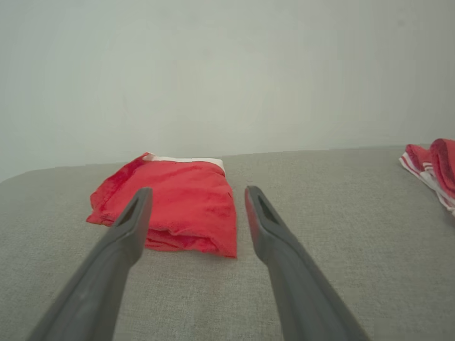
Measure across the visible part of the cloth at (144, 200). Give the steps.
Real size ≈ 17.1 cm
Edge pixels: (90, 195), (234, 209)
Apparent size = √((234 - 90)² + (209 - 195)²) = 145 px
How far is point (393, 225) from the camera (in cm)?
24.1
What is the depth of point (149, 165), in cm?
32.0
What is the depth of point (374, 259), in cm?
21.1
